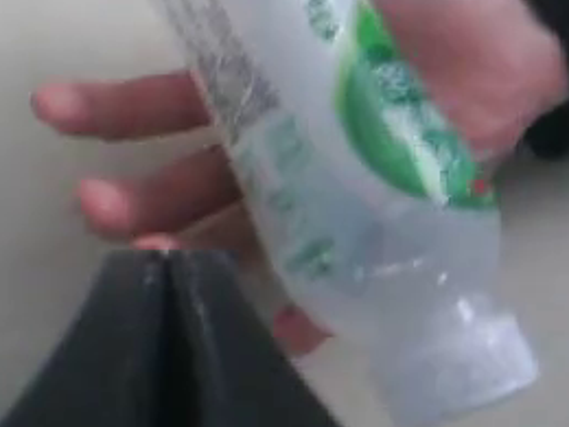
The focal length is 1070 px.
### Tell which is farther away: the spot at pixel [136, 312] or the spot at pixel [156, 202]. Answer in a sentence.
From the camera's viewpoint, the farther of the spot at pixel [136, 312] and the spot at pixel [156, 202] is the spot at pixel [156, 202].

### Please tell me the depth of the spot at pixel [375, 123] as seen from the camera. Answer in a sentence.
The scene depth at the spot at pixel [375, 123] is 22.3 centimetres.

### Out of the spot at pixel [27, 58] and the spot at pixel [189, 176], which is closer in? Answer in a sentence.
Depth-wise, of the spot at pixel [27, 58] and the spot at pixel [189, 176], the nearer is the spot at pixel [189, 176].

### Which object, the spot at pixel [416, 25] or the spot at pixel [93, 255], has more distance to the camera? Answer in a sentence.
Of the pair the spot at pixel [416, 25] and the spot at pixel [93, 255], the one farther out is the spot at pixel [93, 255].

